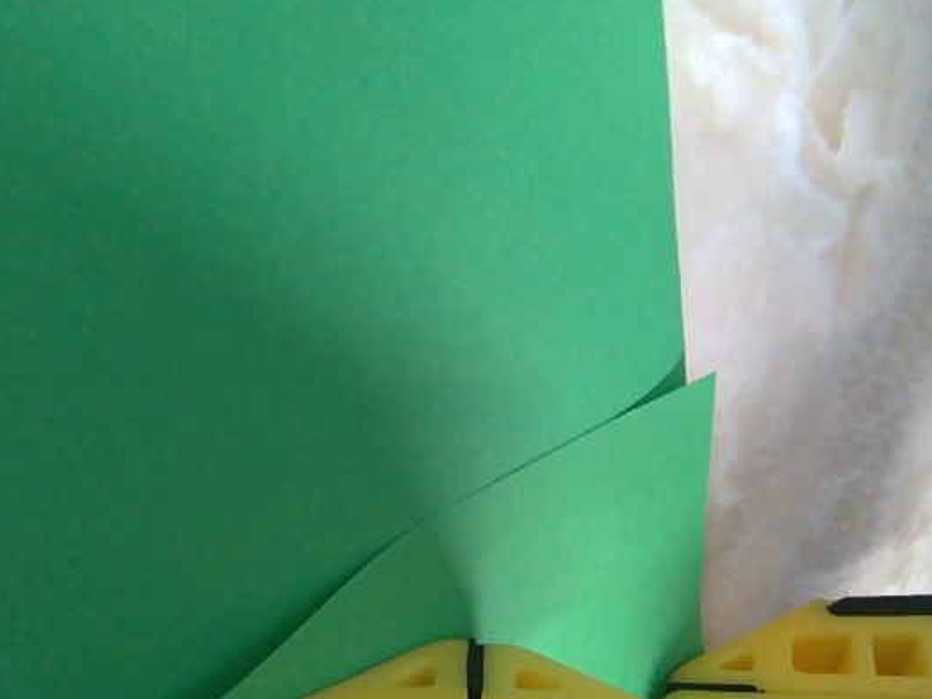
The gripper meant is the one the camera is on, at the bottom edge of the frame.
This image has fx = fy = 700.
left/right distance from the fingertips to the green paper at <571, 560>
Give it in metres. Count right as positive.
0.014
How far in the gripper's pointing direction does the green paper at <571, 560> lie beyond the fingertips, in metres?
0.014
